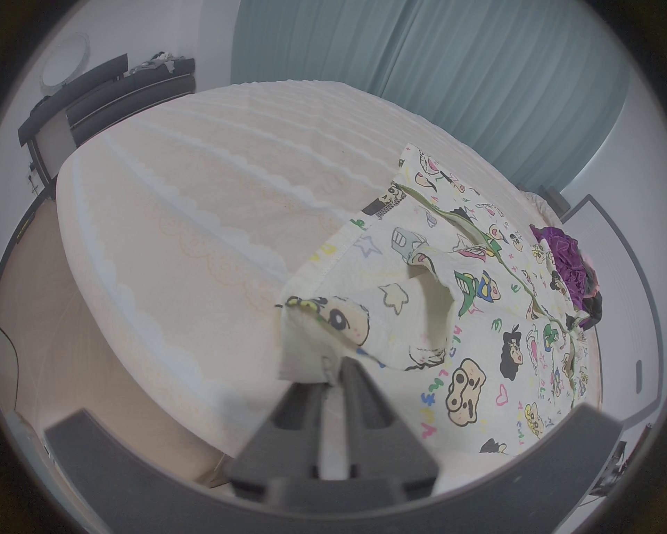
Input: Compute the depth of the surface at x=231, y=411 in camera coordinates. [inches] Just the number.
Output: 2.4
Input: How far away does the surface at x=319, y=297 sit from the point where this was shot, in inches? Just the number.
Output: 3.9
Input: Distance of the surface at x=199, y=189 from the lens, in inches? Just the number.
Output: 4.8
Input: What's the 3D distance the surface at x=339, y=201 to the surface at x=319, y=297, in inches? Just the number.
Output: 3.8
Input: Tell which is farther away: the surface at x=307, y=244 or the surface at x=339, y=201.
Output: surface at x=339, y=201
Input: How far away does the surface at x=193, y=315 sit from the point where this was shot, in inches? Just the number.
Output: 3.0
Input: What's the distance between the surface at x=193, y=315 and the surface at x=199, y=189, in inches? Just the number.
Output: 4.2
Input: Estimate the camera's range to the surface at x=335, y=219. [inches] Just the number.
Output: 5.5
